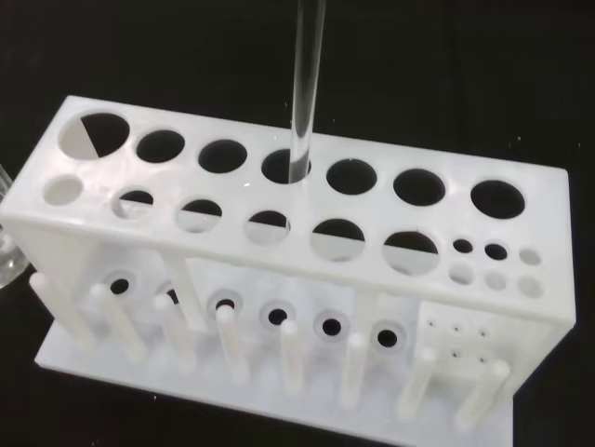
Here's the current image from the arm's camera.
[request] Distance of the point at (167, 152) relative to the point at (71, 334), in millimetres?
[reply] The distance is about 133 mm.
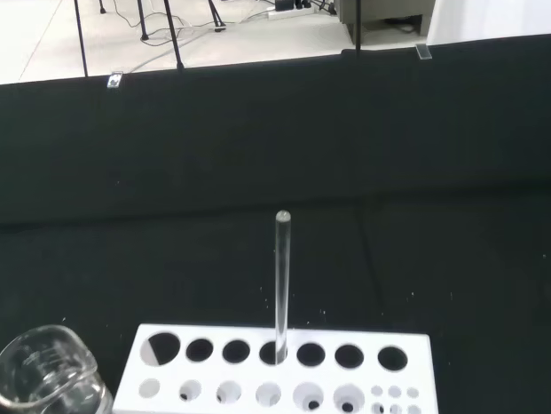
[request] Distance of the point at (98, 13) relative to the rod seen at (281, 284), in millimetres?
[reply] The distance is about 2843 mm.
